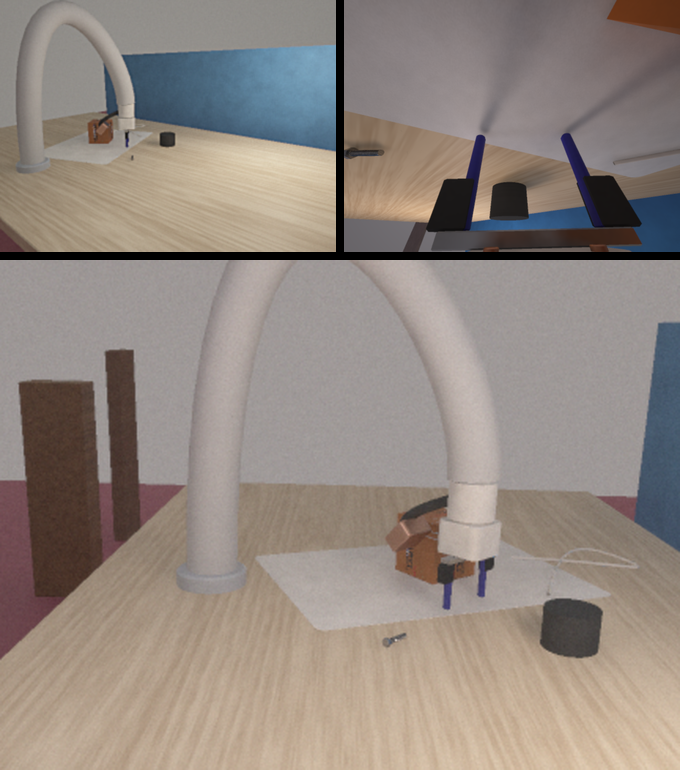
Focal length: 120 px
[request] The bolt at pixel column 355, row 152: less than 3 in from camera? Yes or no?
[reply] No
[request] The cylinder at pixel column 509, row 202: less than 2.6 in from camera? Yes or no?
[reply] No
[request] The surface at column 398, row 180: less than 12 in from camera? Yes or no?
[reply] Yes
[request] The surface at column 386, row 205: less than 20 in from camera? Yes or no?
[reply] Yes
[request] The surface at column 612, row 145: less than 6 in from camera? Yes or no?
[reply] Yes
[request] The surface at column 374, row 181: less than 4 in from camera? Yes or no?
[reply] No
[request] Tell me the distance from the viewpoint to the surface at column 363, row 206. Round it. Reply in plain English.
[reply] Approximately 12 in.
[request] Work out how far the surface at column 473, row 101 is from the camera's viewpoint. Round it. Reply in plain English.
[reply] I'd say 3 in.
